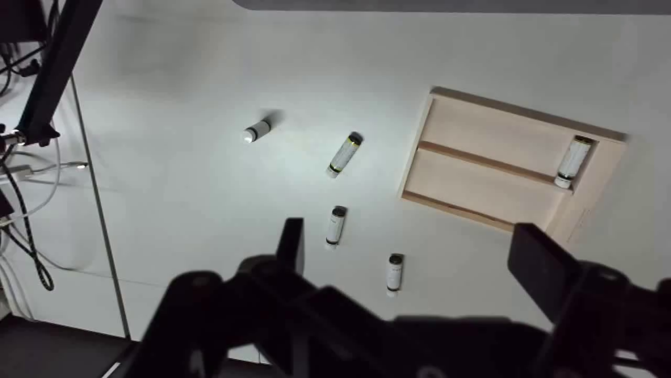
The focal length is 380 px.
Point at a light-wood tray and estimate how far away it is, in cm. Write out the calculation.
Pixel: (590, 184)
Opposite edges: (414, 142), (602, 192)
Size in pixels = sqrt((602 - 414)**2 + (192 - 142)**2) = 195 px
True size ~ 28.7 cm
Depth = focal length * true size / size in pixels = 380 * 28.7 / 195 = 55.9 cm
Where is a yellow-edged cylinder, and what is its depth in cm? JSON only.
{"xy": [344, 154], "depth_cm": 64.3}
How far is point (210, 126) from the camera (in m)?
0.691
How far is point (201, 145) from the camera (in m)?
0.710
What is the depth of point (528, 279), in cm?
14.7
